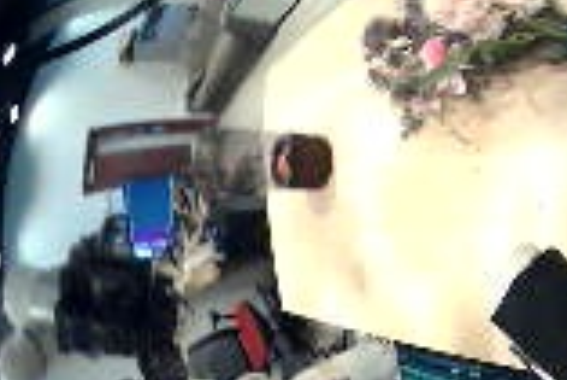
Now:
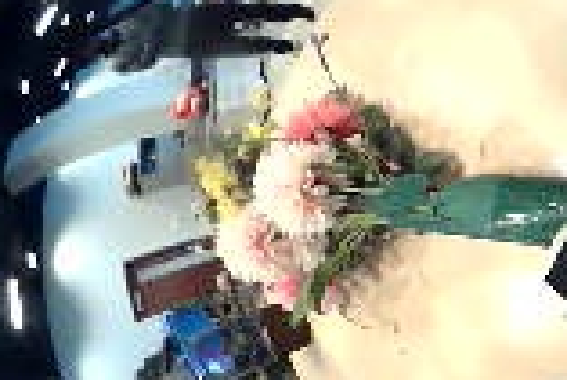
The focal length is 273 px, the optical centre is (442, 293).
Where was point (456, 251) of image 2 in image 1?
out of view
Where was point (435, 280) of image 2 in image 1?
[546, 109]
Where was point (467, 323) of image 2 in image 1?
[563, 139]
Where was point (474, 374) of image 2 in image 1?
[554, 183]
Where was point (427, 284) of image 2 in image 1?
[536, 106]
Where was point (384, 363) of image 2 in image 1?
[441, 185]
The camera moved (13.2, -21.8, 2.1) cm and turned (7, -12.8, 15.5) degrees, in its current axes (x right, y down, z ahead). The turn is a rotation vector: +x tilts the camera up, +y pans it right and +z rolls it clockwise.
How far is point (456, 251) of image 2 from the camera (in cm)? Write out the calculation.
Match in image 1: out of view, so can't triangulate
Depth by eye ≈ 23.1 cm
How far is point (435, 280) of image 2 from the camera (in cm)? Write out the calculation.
Match in image 1: (546, 109)
Lens distortion: too large to triangulate
Depth by eye ≈ 25.9 cm
